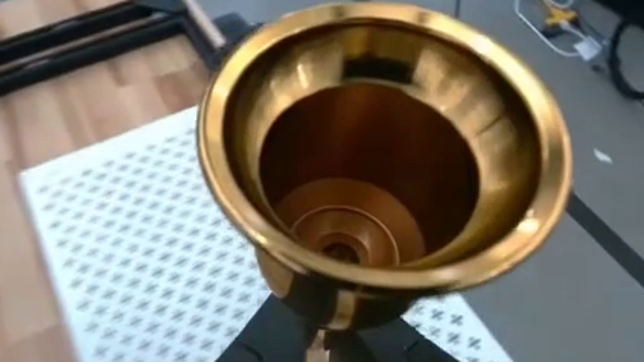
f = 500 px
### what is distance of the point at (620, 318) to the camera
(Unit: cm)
138.5 cm

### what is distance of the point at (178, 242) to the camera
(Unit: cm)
31.2 cm

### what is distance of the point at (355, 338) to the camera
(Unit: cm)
7.8 cm

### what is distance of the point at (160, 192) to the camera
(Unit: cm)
33.3 cm

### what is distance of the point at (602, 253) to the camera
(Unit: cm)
150.2 cm

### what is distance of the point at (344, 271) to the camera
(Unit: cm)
6.1 cm

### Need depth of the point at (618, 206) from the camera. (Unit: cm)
160.7 cm

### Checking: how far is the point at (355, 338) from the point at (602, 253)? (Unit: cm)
164.0 cm

